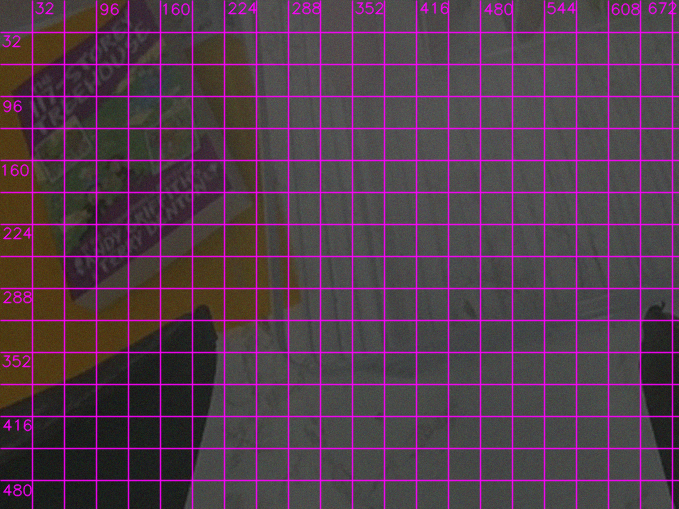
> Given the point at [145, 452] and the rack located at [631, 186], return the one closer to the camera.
point at [145, 452]
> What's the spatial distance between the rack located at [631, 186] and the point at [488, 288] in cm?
10.8
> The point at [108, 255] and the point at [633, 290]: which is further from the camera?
point at [108, 255]
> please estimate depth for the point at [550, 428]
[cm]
40.3
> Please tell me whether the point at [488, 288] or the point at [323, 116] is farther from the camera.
point at [323, 116]
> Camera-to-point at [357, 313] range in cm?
46.4
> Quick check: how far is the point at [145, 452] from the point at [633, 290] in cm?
35.4
